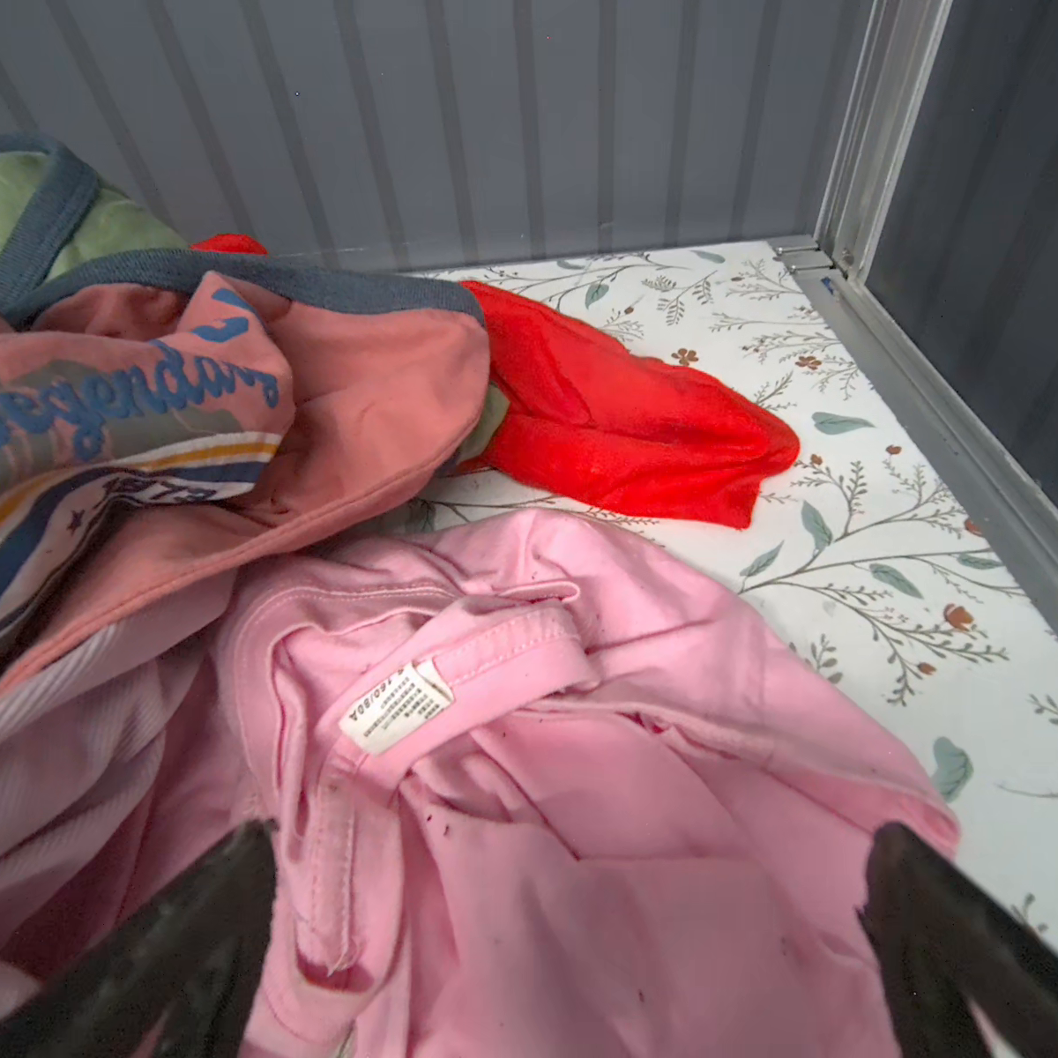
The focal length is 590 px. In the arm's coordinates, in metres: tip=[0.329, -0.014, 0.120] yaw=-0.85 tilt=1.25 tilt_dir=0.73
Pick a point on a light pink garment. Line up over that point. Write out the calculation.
Light pink garment: pixel (582, 733)
Where the gripper would land: (575, 962)
Error right in the picture ≈ 0.003 m
Error up in the picture ≈ 0.058 m
Picture right, in the arm's axes = (cos(yaw), sin(yaw)) = (cos(-0.85), sin(-0.85)) = (0.660, -0.751)
Picture up, in the arm's axes = (-sin(yaw), cos(yaw)) = (0.751, 0.660)
Move = error right × picture right + error up × picture up = 0.003 × (0.660, -0.751) + 0.058 × (0.751, 0.660) = (0.046, 0.036) m
Target = tip + move = (0.329, -0.014) + (0.046, 0.036) = (0.375, 0.022) m
Distance to move = √(0.046² + 0.036²) = 0.058 m
Lined up already (within 0.02 m)? 0.058 ≥ 0.02, so no
